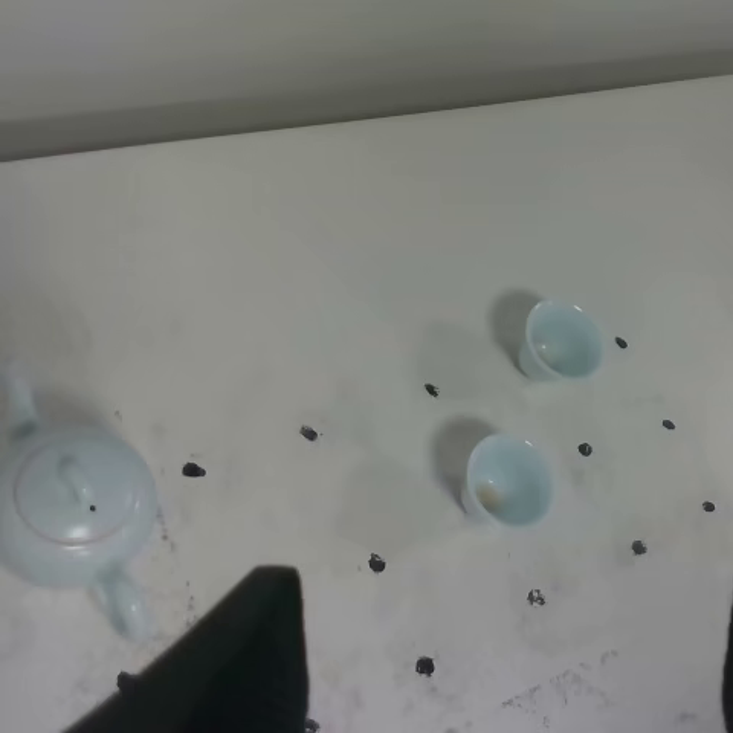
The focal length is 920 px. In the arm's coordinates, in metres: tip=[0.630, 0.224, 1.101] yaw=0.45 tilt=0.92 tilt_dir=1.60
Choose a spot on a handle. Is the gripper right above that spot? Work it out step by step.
Handle: pixel (119, 596)
Where the gripper would land: (118, 731)
Error right in the picture ~ -0.007 m
Error up in the picture ~ 0.061 m
Picture right, in the arm's axes = (cos(yaw), sin(yaw)) = (cos(0.45), sin(0.45)) = (0.900, 0.435)
Picture up, in the arm's axes = (-sin(yaw), cos(yaw)) = (-0.435, 0.900)
Move = error right * picture right + error up * picture up = -0.007 * (0.900, 0.435) + 0.061 * (-0.435, 0.900) = (-0.033, 0.052) m
Target = tip + move = (0.630, 0.224) + (-0.033, 0.052) = (0.597, 0.276) m
Distance to move = sqrt((-0.033)**2 + 0.052**2) = 0.062 m
Lined up (within 0.02 m)? 0.062 >= 0.02, so no
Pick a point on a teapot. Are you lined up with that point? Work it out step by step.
Teapot: pixel (77, 489)
Where the gripper would land: (118, 731)
Error right in the picture ~ -0.038 m
Error up in the picture ~ 0.094 m
Picture right, in the arm's axes = (cos(yaw), sin(yaw)) = (cos(0.45), sin(0.45)) = (0.900, 0.435)
Picture up, in the arm's axes = (-sin(yaw), cos(yaw)) = (-0.435, 0.900)
Move = error right * picture right + error up * picture up = -0.038 * (0.900, 0.435) + 0.094 * (-0.435, 0.900) = (-0.075, 0.068) m
Target = tip + move = (0.630, 0.224) + (-0.075, 0.068) = (0.555, 0.292) m
Distance to move = sqrt((-0.075)**2 + 0.068**2) = 0.101 m
Lined up (within 0.02 m)? 0.101 >= 0.02, so no
